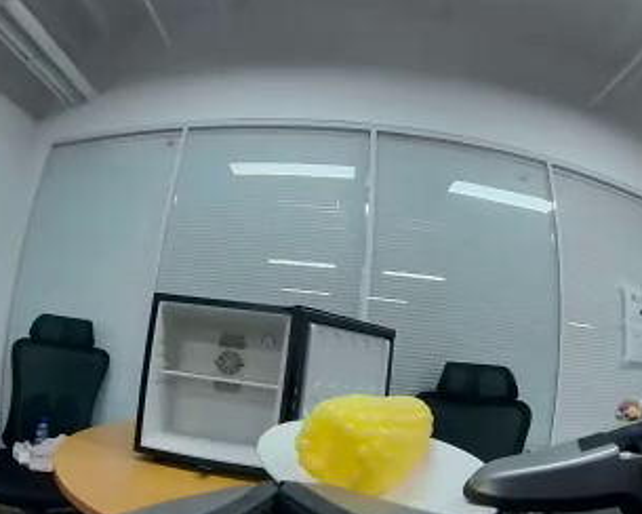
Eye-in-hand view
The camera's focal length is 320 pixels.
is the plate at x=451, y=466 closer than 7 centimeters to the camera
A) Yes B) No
B
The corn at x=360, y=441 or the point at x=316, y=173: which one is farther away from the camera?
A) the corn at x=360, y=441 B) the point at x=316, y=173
B
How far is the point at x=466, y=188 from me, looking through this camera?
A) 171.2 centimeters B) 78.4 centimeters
A
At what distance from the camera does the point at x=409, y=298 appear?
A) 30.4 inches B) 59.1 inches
B
